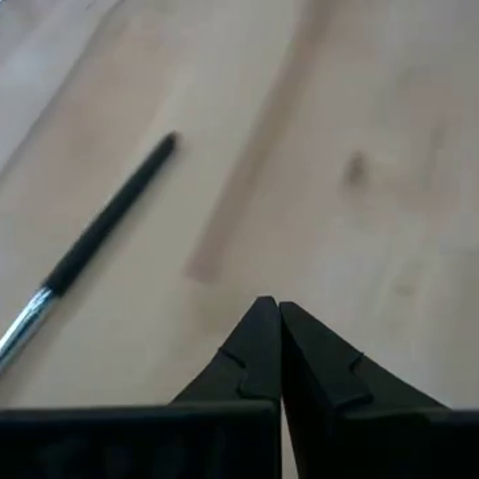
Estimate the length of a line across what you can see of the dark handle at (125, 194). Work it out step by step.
Real size ≈ 8.0 cm
Edge pixels: (52, 289), (174, 133)
Apparent size = √((174 - 52)² + (289 - 133)²) = 198 px
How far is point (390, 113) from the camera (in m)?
0.190
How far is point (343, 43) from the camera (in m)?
0.212
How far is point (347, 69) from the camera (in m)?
0.203
